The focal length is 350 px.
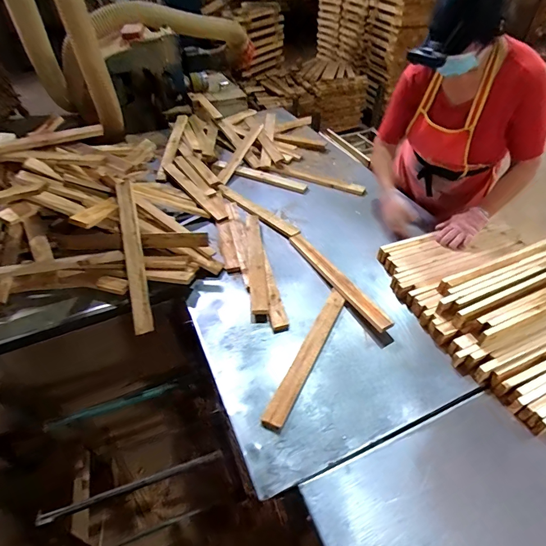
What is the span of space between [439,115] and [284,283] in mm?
754

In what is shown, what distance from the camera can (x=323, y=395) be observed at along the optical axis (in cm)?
85.9

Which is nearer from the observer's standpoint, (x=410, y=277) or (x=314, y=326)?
(x=314, y=326)

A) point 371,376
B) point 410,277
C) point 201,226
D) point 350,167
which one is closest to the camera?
point 371,376

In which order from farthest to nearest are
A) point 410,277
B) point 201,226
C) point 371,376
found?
1. point 201,226
2. point 410,277
3. point 371,376

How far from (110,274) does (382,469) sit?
933 millimetres

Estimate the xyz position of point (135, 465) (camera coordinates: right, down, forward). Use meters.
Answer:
(-0.537, 0.752, 1.385)

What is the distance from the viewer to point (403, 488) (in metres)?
0.71

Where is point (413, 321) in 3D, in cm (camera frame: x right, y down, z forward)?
(39.5, 13.7, 99.9)

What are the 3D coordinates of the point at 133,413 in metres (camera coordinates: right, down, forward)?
(-0.596, 0.601, 1.518)

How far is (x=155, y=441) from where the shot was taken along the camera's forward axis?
1424 millimetres

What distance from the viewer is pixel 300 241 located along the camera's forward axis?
1.23 metres

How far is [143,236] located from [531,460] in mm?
1136

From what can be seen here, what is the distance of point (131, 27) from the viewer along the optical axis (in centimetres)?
206.2

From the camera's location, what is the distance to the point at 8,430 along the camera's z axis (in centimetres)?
123.7

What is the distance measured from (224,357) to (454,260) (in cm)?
76.7

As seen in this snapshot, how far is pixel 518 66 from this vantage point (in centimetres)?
98.9

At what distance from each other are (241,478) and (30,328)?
0.86 m

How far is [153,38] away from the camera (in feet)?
6.12

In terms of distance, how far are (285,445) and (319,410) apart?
0.11 metres

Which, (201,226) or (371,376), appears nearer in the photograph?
(371,376)

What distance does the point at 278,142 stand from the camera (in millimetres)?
1797

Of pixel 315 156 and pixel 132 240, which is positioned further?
pixel 315 156
